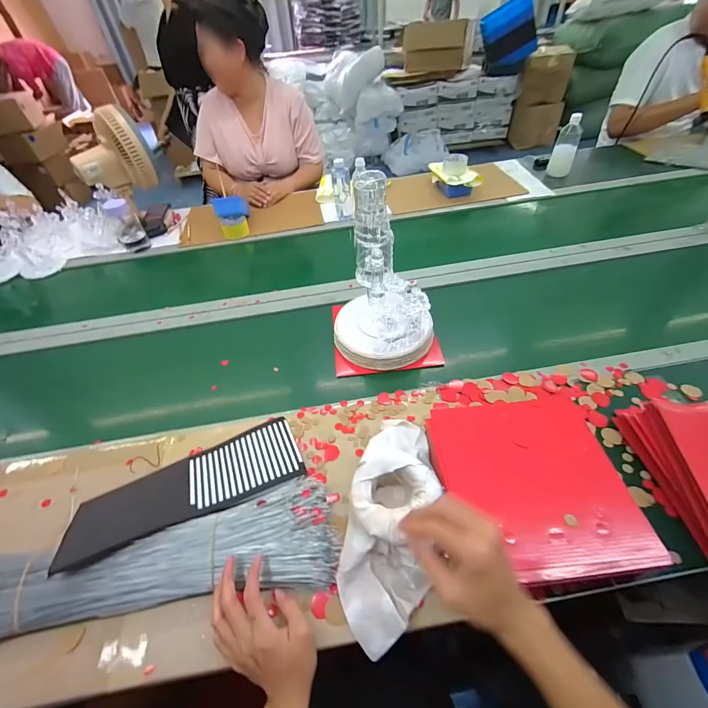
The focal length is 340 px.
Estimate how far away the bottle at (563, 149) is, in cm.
116.3
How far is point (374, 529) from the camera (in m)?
0.42
